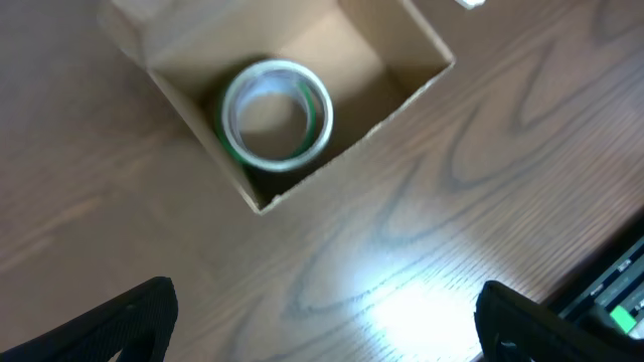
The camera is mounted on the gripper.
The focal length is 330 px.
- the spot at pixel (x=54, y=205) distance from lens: 33.4 cm
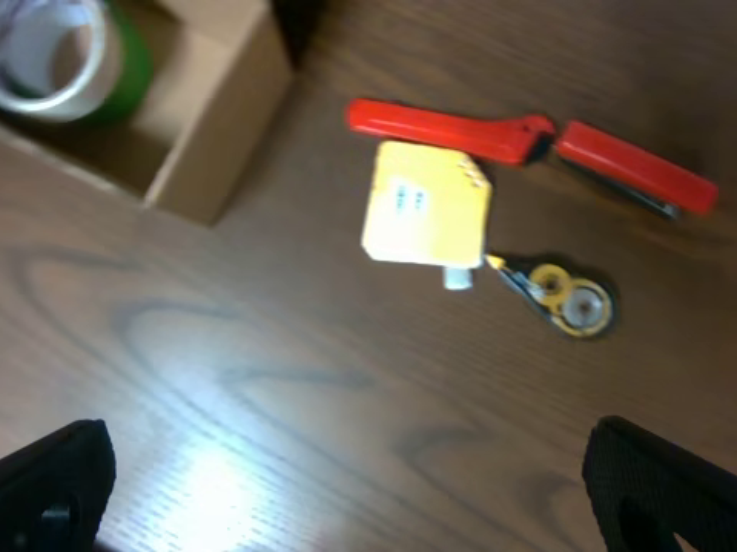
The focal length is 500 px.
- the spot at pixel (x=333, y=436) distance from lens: 36.5 cm
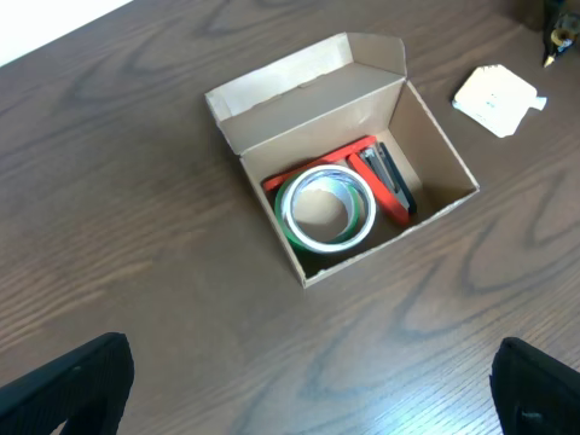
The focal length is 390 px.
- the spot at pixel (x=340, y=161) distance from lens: 47.6 cm
